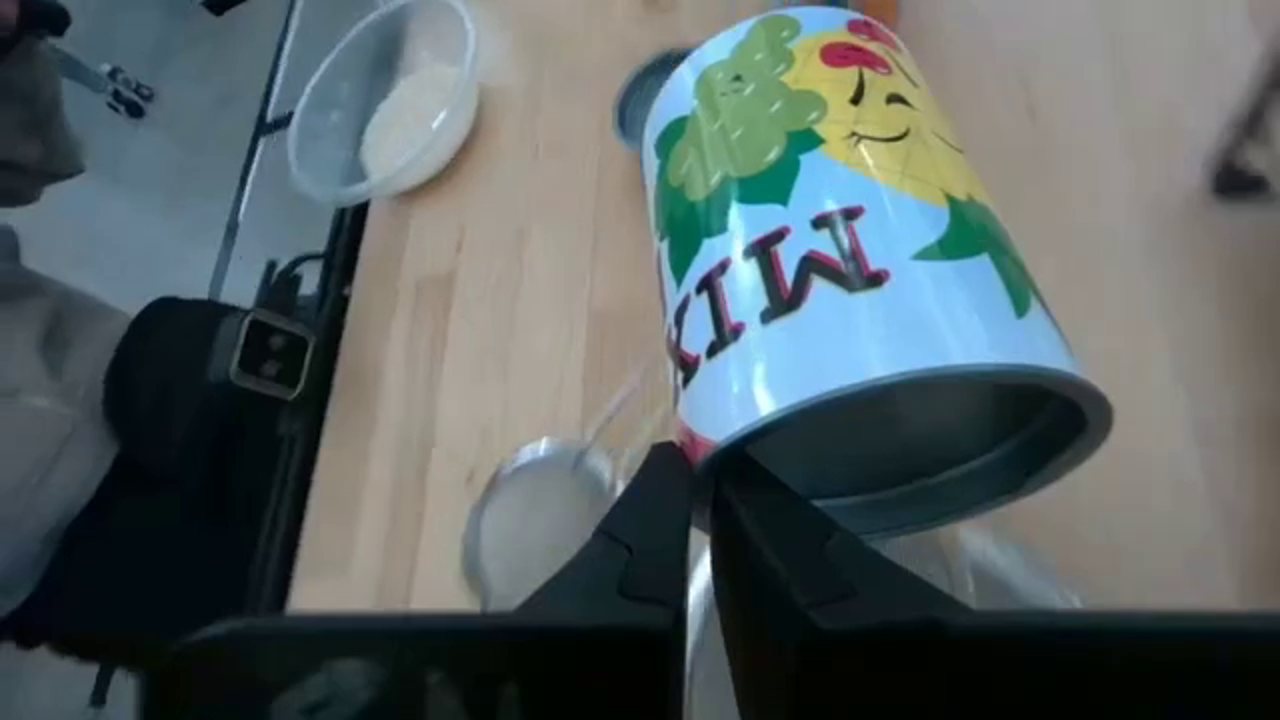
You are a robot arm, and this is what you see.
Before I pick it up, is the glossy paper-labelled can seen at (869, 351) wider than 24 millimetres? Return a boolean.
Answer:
True
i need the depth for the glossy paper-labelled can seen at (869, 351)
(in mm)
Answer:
83
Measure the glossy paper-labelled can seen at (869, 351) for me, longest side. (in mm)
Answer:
100
